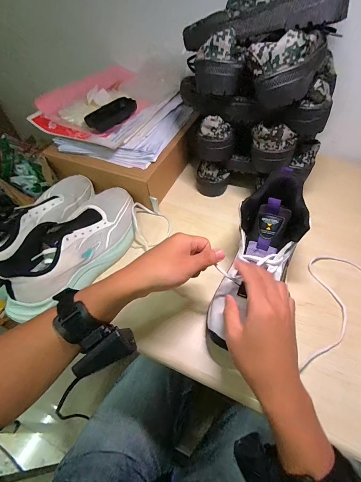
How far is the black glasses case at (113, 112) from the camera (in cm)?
53.7
